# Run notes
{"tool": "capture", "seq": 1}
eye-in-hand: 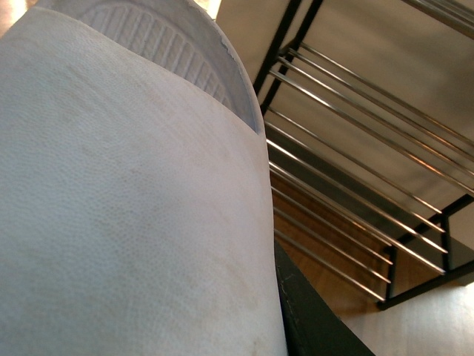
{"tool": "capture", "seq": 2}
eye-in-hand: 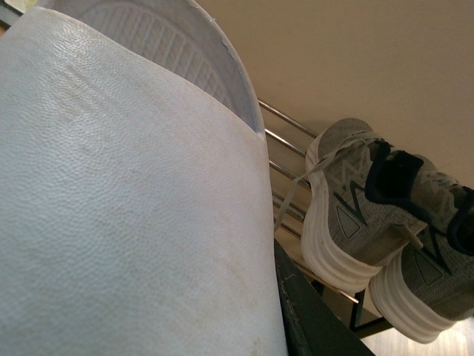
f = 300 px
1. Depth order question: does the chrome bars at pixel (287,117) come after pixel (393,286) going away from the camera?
yep
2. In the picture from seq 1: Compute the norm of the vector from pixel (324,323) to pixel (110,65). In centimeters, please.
7.2 centimeters
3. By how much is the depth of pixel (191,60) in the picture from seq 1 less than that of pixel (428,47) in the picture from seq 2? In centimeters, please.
26.0 centimeters
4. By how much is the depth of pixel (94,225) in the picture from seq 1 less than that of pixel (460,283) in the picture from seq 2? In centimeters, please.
16.5 centimeters
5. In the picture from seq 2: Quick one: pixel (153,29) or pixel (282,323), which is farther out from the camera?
pixel (153,29)
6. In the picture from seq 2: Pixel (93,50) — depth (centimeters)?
6.5 centimeters
